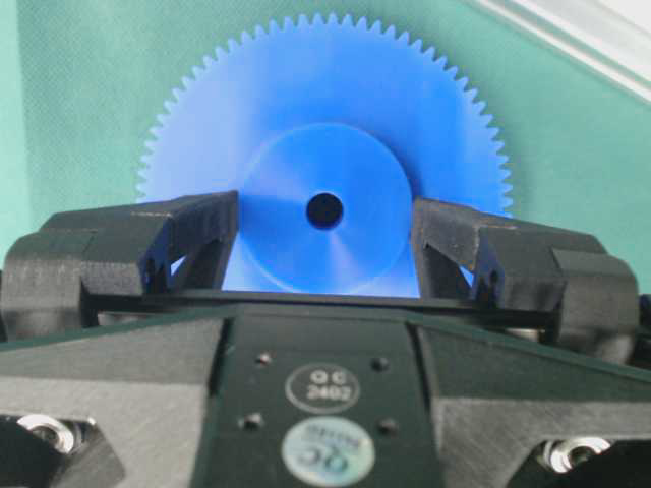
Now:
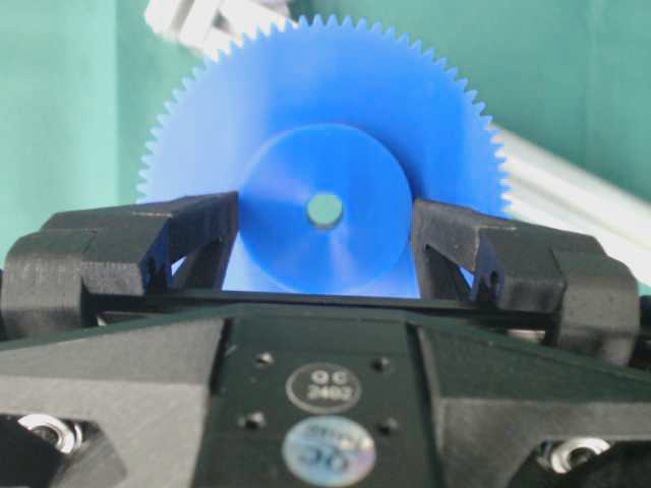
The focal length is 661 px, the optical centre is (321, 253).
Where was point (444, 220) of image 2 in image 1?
moved
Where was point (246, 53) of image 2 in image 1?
moved
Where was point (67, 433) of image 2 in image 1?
moved
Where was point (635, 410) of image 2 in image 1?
moved
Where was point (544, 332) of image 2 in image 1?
moved
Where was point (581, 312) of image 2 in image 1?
moved
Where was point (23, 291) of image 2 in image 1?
moved
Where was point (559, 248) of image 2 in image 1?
on the gripper
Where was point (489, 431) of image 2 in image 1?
moved
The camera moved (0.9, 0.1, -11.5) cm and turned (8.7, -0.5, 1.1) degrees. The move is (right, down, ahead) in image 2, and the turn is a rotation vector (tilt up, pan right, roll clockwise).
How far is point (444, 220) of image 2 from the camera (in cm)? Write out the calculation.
Same point in image 1: it moved, so can't triangulate
Estimated depth ≈ 15.9 cm
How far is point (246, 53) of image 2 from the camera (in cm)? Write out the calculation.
Same point in image 1: it moved, so can't triangulate
Estimated depth ≈ 17.6 cm
